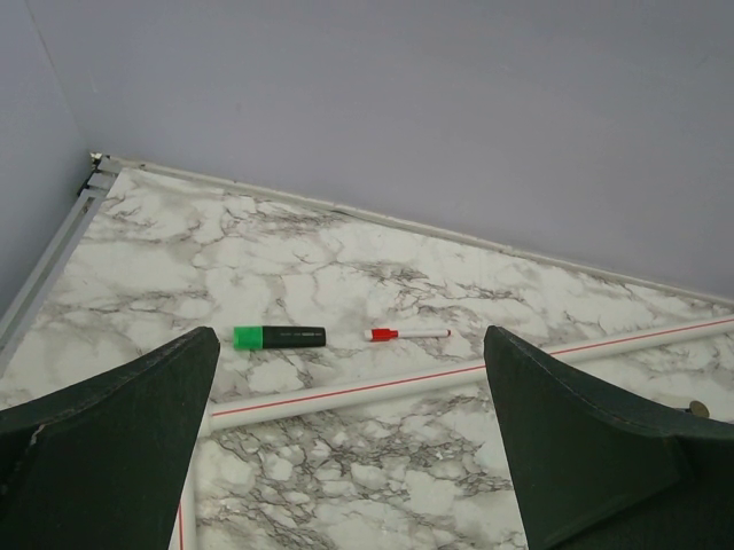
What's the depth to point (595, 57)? 16.8 in
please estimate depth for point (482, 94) 18.8 in
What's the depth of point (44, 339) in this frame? 18.4 in
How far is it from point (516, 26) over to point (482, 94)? 3.0 in
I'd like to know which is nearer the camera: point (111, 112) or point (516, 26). Point (516, 26)
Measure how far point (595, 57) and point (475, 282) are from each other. 12.0 in
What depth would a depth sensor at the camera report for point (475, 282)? 24.7 in
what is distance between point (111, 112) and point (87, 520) 24.0 in
